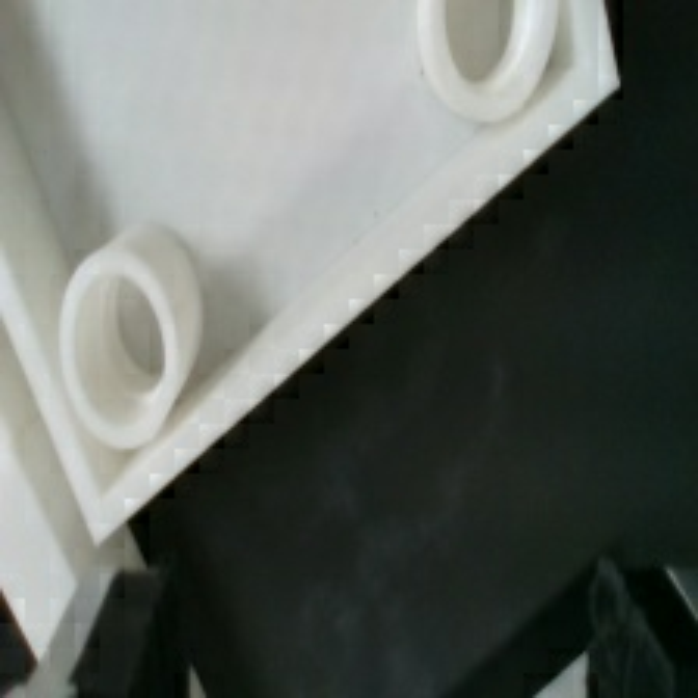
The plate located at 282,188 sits 15.0 cm from the camera.
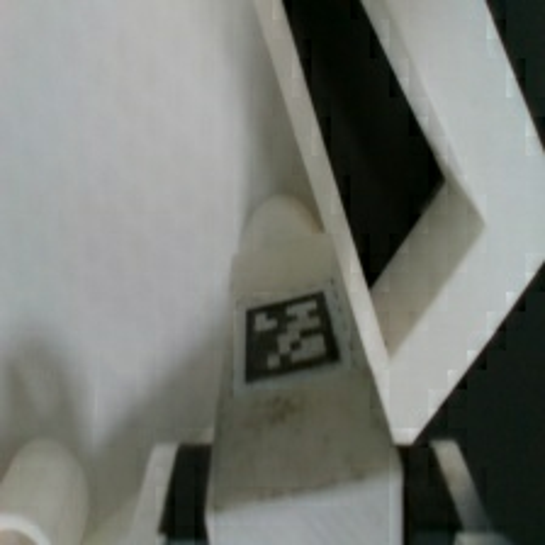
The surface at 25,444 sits 16.0 cm from the camera.
